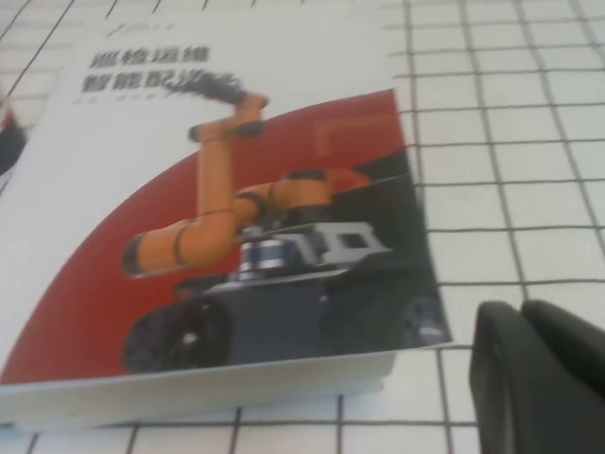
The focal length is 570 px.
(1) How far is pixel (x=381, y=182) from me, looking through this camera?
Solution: 29.1 centimetres.
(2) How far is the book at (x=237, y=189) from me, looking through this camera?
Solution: 29.4 centimetres.
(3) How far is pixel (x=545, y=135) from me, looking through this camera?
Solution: 39.8 centimetres.
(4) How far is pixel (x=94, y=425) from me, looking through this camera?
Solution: 27.2 centimetres.
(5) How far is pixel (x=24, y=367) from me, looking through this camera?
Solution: 22.8 centimetres.
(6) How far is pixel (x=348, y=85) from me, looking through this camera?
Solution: 35.3 centimetres.
